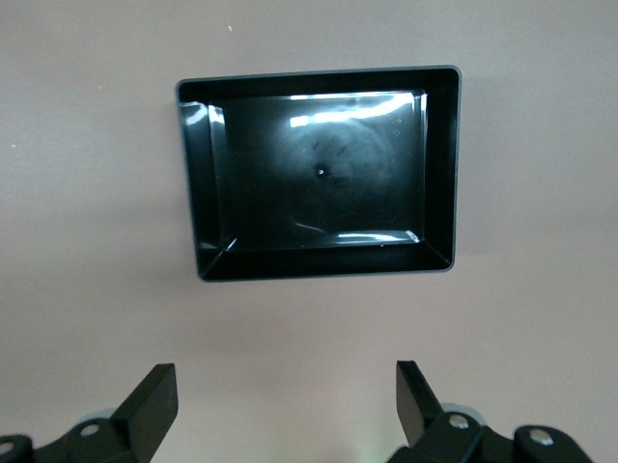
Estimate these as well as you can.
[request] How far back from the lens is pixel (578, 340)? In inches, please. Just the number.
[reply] 23.4
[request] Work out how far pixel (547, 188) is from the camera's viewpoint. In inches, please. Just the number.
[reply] 21.2
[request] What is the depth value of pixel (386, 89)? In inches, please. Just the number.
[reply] 19.8
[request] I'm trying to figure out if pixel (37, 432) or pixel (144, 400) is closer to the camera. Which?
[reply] pixel (144, 400)
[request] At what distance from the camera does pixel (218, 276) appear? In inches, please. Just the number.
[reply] 18.9
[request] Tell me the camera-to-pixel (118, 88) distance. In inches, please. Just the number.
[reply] 20.2
